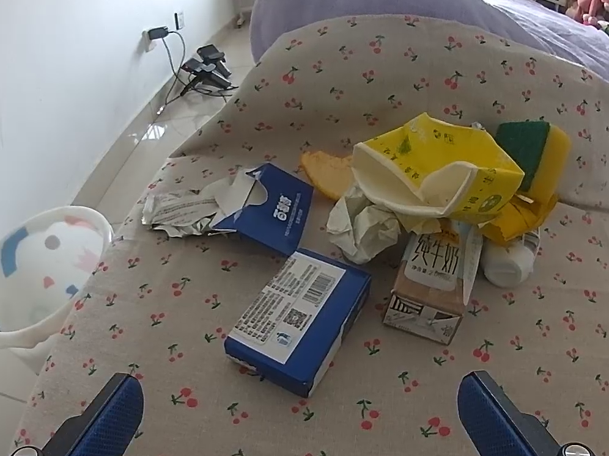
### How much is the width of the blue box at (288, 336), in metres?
About 0.059 m.

